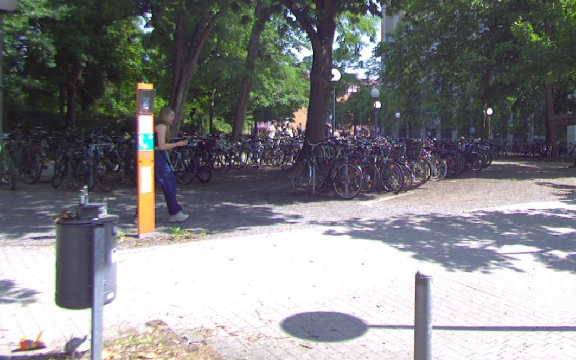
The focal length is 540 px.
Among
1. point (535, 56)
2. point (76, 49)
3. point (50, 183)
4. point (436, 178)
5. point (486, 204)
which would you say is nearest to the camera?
point (486, 204)

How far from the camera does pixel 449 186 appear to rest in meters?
12.4

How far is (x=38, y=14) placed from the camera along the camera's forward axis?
19.2m

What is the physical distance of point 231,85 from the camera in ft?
120

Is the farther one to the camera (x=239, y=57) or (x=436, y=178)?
(x=239, y=57)

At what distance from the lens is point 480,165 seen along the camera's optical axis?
67.7 ft

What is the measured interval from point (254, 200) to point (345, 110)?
200ft

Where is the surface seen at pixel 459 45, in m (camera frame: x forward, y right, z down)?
(37.89, 12.66, -9.54)

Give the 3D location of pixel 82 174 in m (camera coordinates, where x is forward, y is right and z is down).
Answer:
(11.50, -4.05, -0.13)

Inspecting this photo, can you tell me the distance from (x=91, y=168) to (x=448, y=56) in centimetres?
2584

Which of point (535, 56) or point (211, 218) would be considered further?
point (535, 56)

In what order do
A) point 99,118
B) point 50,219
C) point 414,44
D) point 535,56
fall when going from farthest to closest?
point 414,44, point 99,118, point 535,56, point 50,219

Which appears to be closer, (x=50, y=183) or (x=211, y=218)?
(x=211, y=218)

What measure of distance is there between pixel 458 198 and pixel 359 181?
2273mm

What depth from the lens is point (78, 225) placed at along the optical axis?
746 centimetres

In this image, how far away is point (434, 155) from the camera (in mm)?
15194

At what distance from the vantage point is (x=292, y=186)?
12283 mm

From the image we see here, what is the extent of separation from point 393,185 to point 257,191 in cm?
315

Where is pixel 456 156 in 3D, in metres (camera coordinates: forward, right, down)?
(15.88, 5.13, -0.66)

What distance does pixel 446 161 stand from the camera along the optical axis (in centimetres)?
1599

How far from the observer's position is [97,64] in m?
23.8

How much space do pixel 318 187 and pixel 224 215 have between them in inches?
163

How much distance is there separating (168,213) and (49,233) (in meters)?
1.46
